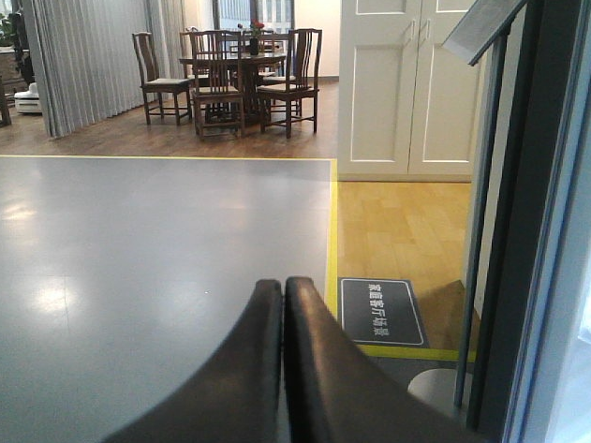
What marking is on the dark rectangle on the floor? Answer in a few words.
White Chinese characters
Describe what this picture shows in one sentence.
A wide indoor space has a smooth grey floor edged with yellow lines, a strip of wood flooring beside white cabinet doors, and a wooden dining table with chairs in the background.
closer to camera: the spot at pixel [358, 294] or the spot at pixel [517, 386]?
The spot at pixel [517, 386]
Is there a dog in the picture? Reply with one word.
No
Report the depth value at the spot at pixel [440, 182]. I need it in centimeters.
Approximately 325 centimetres
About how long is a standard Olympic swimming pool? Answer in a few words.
About 50 metres
